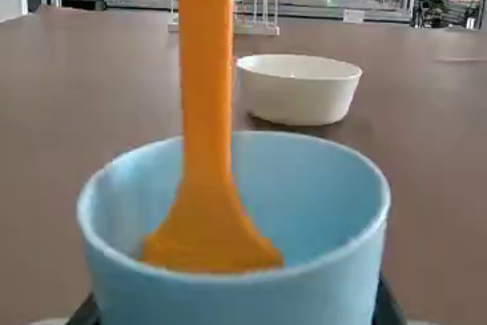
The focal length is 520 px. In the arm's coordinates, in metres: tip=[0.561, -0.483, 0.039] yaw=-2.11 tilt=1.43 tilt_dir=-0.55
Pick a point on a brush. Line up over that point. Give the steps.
Brush: pixel (204, 111)
Spot straight below the gripper: (249, 284)
Error right in the image ≈ -0.011 m
Error up in the image ≈ -0.019 m (measured parallel to the ground, though from here the point appears above the landing spot)
Image right, in the arm's axes = (cos(yaw), sin(yaw)) = (cos(-2.11), sin(-2.11)) = (-0.513, -0.858)
Image up, in the arm's axes = (-sin(yaw), cos(yaw)) = (0.858, -0.513)
Move = error right × image right + error up × image up = -0.011 × (-0.513, -0.858) + (-0.019) × (0.858, -0.513) = (-0.011, 0.019) m
New position = tip + move = (0.561, -0.483) + (-0.011, 0.019) = (0.550, -0.464) m
Distance to move = √((-0.011)² + 0.019²) = 0.022 m
Lined up before moving (within 0.02 m)? 0.022 ≥ 0.02, so no
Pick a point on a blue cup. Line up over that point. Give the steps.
Blue cup: pixel (233, 283)
Spot straight below the gripper: (249, 284)
Error right in the image ≈ 0.000 m
Error up in the image ≈ -0.059 m
Image right, in the arm's axes = (cos(yaw), sin(yaw)) = (cos(-2.11), sin(-2.11)) = (-0.513, -0.858)
Image up, in the arm's axes = (-sin(yaw), cos(yaw)) = (0.858, -0.513)
Move = error right × image right + error up × image up = 0.000 × (-0.513, -0.858) + (-0.059) × (0.858, -0.513) = (-0.051, 0.030) m
New position = tip + move = (0.561, -0.483) + (-0.051, 0.030) = (0.510, -0.453) m
Distance to move = √((-0.051)² + 0.030²) = 0.059 m
Lined up before moving (within 0.02 m)? 0.059 ≥ 0.02, so no
